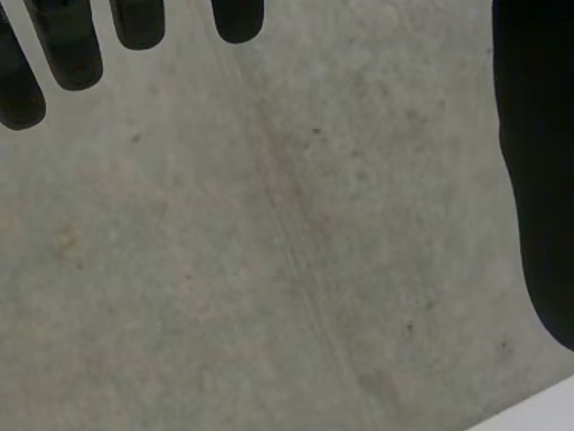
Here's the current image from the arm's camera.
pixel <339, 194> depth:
0.750 m
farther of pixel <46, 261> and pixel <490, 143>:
pixel <490, 143>
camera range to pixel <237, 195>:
0.716 m
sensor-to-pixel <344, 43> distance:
0.766 m
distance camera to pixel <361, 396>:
0.738 m
